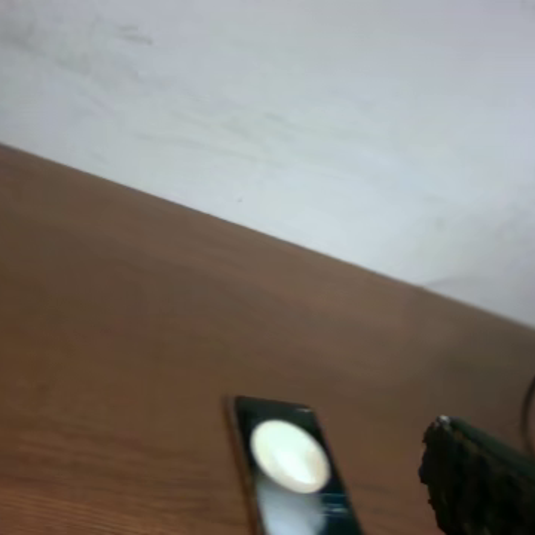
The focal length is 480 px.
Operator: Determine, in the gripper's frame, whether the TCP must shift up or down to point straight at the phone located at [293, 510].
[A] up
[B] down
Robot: B
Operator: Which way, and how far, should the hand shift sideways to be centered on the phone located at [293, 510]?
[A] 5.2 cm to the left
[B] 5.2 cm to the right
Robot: B
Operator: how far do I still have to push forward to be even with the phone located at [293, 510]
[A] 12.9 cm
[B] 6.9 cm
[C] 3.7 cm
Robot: A
